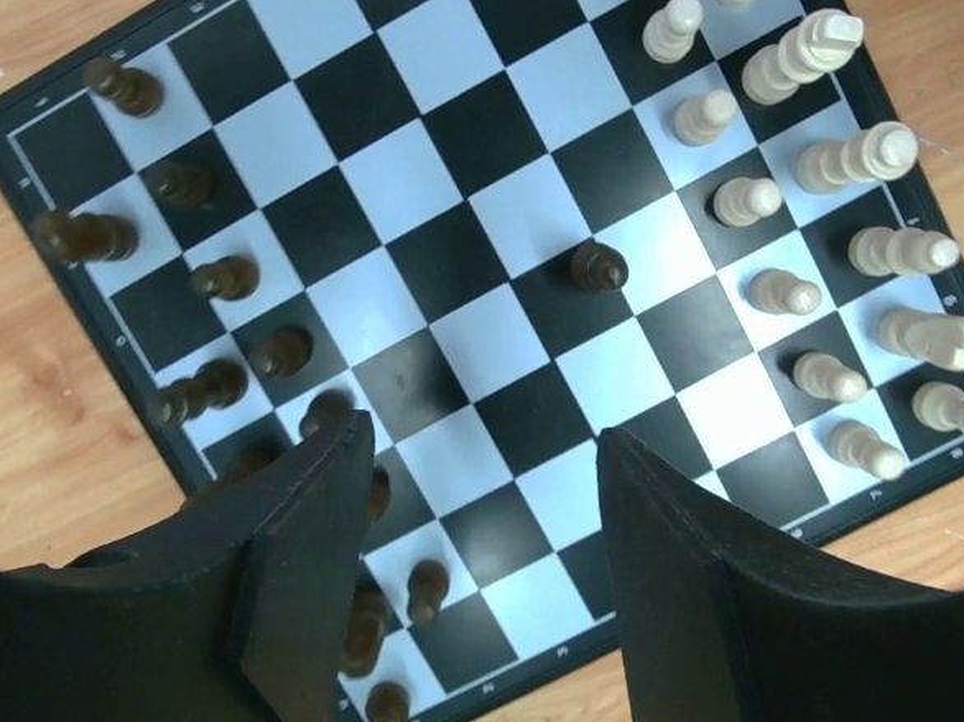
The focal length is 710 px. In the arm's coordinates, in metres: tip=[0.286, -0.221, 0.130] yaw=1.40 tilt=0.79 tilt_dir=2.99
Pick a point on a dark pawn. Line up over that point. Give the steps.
Dark pawn: at (127, 86)
Where the gripper would land: (491, 377)
Offset right in the picture ≈ -0.115 m
Offset up in the picture ≈ 0.093 m
Picture right, in the arm's axes = (cos(yaw), sin(yaw)) = (cos(1.40), sin(1.40)) = (0.170, 0.985)
Picture up, in the arm's axes = (-sin(yaw), cos(yaw)) = (-0.985, 0.170)
Move = offset right * picture right + offset up * picture up = -0.115 * (0.170, 0.985) + 0.093 * (-0.985, 0.170) = (-0.111, -0.097) m
New position = tip + move = (0.286, -0.221) + (-0.111, -0.097) = (0.175, -0.318) m
Length of the move = sqrt((-0.111)^2 + (-0.097)^2) = 0.147 m
Lined up before moving (within 0.02 m)? 0.147 >= 0.02, so no
